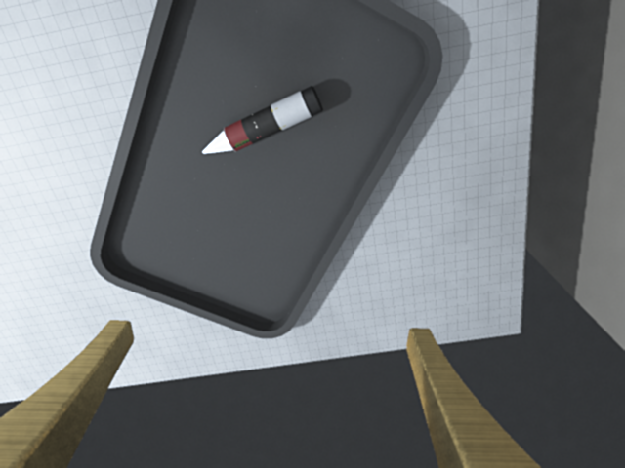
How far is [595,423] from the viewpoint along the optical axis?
5.566 ft

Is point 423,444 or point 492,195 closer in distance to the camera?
point 492,195

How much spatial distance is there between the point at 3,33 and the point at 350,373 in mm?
1519

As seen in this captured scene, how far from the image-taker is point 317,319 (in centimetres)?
36.6

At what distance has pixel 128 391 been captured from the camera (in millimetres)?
1631

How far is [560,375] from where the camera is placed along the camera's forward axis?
1.580m

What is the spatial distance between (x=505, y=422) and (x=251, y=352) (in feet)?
5.603

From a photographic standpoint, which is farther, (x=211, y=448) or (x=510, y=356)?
(x=211, y=448)

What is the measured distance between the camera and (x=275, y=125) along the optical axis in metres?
0.270

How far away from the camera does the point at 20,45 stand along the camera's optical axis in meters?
0.268

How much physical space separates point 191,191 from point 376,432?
1.705 m

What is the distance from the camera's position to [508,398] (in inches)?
64.36

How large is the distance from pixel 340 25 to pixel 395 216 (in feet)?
0.467

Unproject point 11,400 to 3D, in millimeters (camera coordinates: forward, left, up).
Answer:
(414, 306, -169)

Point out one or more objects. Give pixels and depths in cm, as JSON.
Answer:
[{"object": "tray", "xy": [270, 191], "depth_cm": 30.9}, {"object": "marker", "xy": [268, 122], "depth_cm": 26.9}]

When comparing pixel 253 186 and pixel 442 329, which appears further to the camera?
pixel 442 329

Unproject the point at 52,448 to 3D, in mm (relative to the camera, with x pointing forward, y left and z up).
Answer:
(86, 55, -45)

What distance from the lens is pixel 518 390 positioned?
63.60 inches
